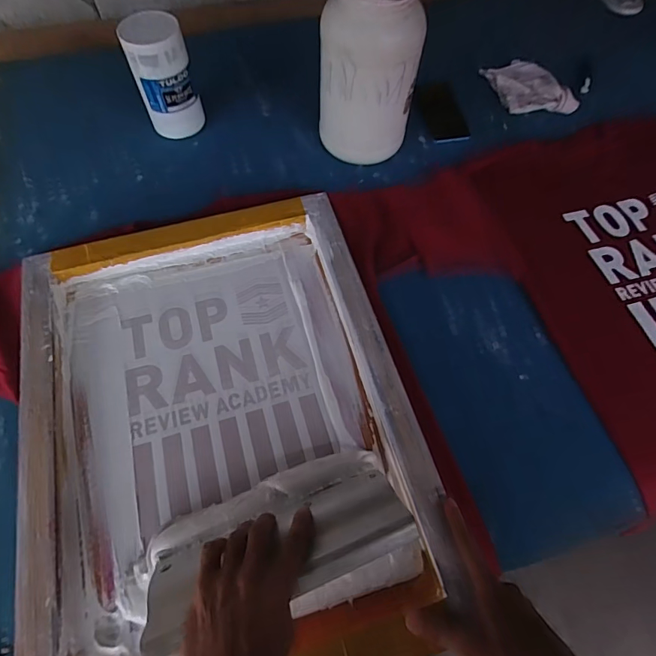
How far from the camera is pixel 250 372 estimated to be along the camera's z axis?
1.899 ft

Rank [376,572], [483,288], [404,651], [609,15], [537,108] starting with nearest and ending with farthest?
[404,651] < [376,572] < [483,288] < [537,108] < [609,15]

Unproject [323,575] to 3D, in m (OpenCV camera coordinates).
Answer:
(-0.004, 0.215, 0.372)

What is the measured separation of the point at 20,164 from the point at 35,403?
0.487m

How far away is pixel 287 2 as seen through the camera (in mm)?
1013

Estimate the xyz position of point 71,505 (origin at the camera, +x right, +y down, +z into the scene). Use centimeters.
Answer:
(-29.9, 20.7, 49.9)

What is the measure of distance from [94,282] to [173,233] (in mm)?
136

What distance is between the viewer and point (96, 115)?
0.822 m

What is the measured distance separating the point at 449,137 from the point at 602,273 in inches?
14.30

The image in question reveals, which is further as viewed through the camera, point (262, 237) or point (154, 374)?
point (262, 237)

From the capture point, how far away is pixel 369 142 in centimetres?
73.1

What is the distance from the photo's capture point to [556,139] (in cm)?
80.3

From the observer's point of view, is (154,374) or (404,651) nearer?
(404,651)

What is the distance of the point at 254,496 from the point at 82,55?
3.237ft

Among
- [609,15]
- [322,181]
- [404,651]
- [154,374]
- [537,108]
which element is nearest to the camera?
[404,651]

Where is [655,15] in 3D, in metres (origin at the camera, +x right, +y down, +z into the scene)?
(0.822, -0.784, 1.073)

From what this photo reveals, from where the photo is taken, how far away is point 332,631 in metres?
0.427

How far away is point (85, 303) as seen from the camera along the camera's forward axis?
62.7cm

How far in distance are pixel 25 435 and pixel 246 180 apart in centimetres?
49.9

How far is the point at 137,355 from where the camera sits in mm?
592

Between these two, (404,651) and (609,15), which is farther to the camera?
(609,15)

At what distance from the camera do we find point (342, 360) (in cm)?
58.9

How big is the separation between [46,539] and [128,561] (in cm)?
8.9
